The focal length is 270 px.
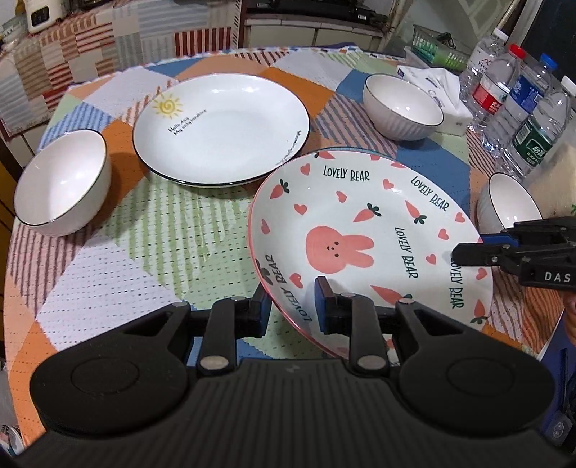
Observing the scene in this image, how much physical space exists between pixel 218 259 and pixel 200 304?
0.04 metres

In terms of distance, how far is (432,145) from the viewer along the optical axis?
35.4 cm

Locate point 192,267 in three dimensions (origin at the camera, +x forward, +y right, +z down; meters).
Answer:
(0.216, -0.084, 0.038)

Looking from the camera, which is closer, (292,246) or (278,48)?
(292,246)

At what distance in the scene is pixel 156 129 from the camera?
0.27 m

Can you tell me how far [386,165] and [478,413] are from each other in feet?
0.73

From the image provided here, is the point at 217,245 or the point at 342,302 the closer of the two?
the point at 342,302

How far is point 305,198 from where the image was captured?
0.21 m

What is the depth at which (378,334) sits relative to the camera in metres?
0.07

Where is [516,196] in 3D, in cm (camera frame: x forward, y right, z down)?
(26.7, 30.4, -3.6)

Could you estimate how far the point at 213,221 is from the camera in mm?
241

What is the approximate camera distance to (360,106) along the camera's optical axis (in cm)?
37.5

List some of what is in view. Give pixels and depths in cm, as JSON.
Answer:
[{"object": "bunny plate", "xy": [360, 223], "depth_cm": 21.3}, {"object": "patchwork tablecloth", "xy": [151, 230], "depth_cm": 22.6}, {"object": "sun plate", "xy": [223, 133], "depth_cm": 29.4}]

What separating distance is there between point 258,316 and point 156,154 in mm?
225

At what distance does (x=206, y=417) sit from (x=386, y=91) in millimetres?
412

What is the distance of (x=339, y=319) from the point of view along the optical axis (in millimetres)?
103

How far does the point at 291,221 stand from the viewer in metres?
0.19

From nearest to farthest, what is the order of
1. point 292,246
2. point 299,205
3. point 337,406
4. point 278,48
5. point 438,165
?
point 337,406 < point 292,246 < point 299,205 < point 438,165 < point 278,48
